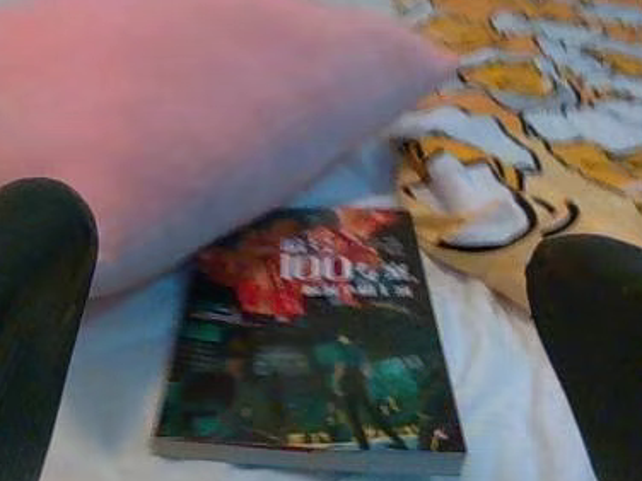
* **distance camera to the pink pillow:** 36.7 cm
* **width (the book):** 13.8 cm
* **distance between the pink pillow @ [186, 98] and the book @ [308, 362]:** 15.0 cm
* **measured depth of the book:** 35.2 cm
